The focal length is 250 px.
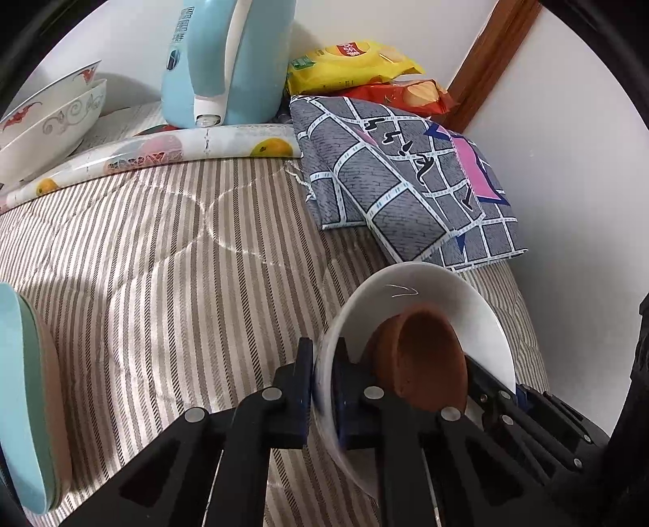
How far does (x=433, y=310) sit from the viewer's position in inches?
4.83

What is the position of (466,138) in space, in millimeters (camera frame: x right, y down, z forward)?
(212, -209, 275)

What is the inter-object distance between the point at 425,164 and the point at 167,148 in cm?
24.3

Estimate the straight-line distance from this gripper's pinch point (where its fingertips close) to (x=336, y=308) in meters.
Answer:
0.041

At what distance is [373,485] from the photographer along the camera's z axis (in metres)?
0.069

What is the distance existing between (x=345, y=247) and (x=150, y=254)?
0.147m

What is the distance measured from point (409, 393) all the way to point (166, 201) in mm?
218

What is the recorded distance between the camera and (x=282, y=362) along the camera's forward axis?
0.457ft

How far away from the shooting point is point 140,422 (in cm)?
9.6

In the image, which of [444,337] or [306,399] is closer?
[306,399]

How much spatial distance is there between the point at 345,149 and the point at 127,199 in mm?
182

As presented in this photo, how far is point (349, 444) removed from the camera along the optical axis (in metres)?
0.066

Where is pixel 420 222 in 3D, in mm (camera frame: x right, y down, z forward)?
(61, -37, 142)

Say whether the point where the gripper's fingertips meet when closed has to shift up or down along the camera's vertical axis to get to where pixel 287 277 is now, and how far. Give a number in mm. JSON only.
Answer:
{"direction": "up", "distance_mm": 37}

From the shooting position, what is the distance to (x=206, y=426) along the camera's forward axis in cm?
6.2

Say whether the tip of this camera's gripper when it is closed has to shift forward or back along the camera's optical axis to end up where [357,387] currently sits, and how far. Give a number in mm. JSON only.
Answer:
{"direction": "back", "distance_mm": 48}

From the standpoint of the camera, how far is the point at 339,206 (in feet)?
0.605

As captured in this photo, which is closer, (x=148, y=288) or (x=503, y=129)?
(x=148, y=288)

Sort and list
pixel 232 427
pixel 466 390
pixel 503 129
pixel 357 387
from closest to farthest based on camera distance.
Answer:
pixel 232 427 < pixel 357 387 < pixel 466 390 < pixel 503 129

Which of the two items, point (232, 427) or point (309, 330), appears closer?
point (232, 427)

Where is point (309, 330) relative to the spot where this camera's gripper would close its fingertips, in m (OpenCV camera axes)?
(-0.007, -0.005, 0.023)

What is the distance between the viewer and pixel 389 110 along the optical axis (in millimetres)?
198

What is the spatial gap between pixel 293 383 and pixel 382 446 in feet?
0.134

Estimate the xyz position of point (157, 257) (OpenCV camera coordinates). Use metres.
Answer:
(-0.112, -0.017, 0.145)

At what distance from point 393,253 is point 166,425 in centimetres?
17.0

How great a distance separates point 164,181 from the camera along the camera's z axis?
17.4 cm

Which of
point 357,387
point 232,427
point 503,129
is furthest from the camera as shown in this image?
point 503,129
